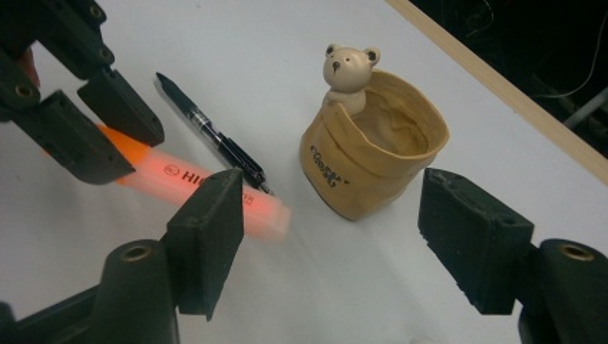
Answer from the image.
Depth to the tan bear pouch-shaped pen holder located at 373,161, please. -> 17 cm.
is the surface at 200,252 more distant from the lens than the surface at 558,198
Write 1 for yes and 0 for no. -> 0
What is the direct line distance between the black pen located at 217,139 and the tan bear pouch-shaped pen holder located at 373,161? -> 12 cm.
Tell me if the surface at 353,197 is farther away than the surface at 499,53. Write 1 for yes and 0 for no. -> 0
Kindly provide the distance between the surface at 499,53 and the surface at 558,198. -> 167 cm.
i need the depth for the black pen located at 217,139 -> 23 cm.
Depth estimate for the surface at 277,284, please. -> 19 cm.
